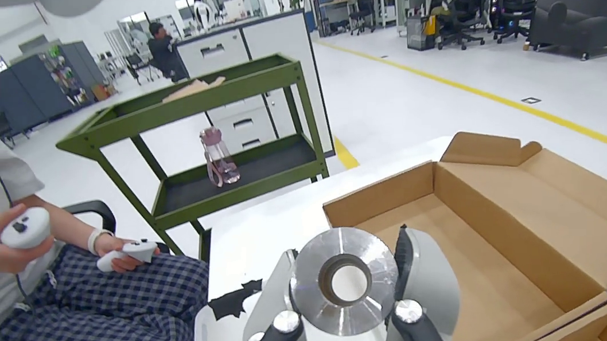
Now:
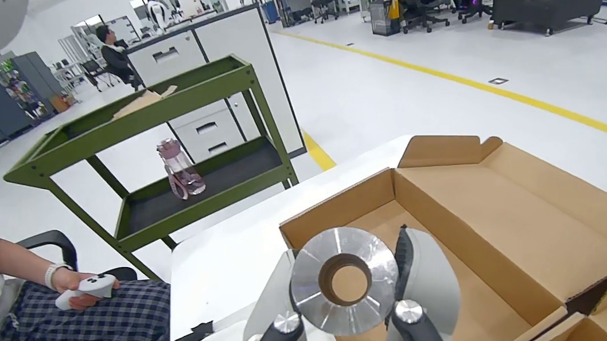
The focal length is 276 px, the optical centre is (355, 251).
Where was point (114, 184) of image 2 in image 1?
[154, 166]
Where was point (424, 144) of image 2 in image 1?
[468, 141]
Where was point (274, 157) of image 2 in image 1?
[308, 153]
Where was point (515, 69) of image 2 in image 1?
[549, 89]
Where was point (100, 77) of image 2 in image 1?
[141, 71]
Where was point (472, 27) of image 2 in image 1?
[507, 47]
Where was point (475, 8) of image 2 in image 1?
[512, 29]
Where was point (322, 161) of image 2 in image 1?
[348, 162]
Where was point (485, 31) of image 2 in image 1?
[520, 52]
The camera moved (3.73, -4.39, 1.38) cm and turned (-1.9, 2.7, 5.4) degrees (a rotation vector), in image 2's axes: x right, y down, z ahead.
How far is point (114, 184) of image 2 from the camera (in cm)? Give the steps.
Match in image 1: (154, 166)
Lens distortion: too large to triangulate
Estimated depth ≈ 105.7 cm
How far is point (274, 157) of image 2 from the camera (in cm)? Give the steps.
Match in image 1: (308, 153)
Lens distortion: small
With the camera's turn undone = (308, 153) rotated by (1.9, -2.7, -5.4) degrees = (284, 147)
Disparity in x = 284 − 274 = 10 px
Pixels from centre = 284 − 355 = -71 px
Depth = (focal length × move right − pixels from centre × move ahead) / disparity = (276 × 3.73 − (-71) × 1.38) / 10 = (1029.48 − (-97.98)) / 10 = 1127.46 / 10 = 112.7 cm
